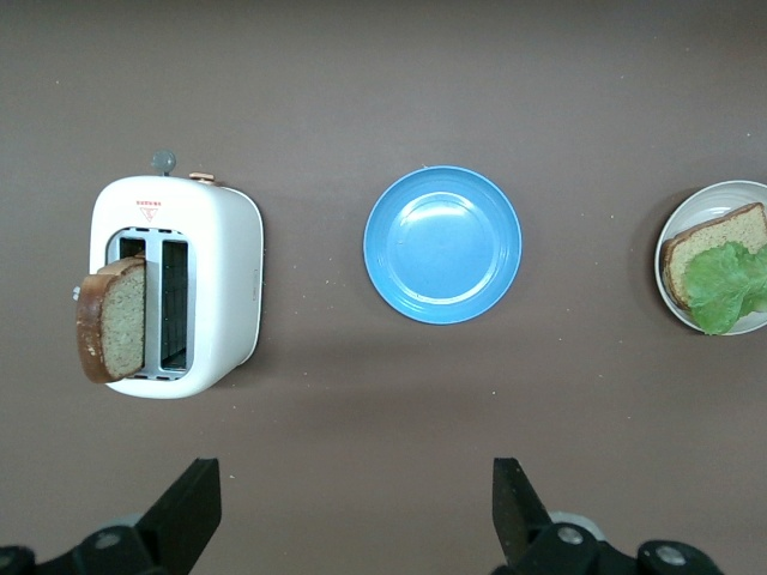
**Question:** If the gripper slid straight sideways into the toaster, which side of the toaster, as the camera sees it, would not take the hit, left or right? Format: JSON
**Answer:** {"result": "left"}

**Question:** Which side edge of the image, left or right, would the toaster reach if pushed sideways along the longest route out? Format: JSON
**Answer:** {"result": "right"}

